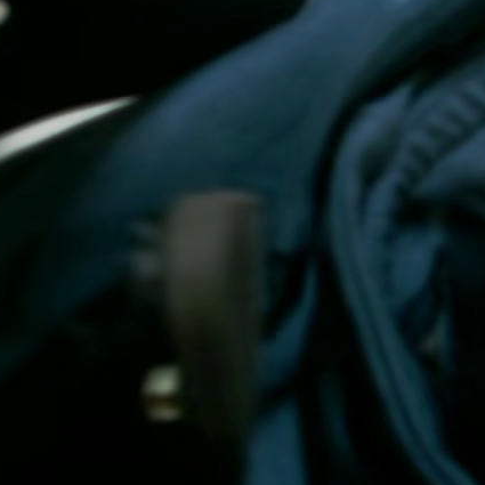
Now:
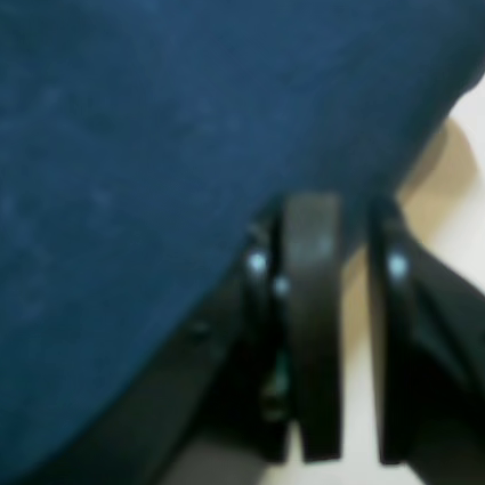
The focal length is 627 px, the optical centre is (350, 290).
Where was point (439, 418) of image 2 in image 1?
on the gripper
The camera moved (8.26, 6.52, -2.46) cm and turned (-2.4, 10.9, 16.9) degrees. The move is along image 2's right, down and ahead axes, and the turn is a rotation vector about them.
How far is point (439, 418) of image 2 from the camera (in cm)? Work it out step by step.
Match in image 1: it moves with the camera, so can't triangulate
Depth ≈ 8.7 cm
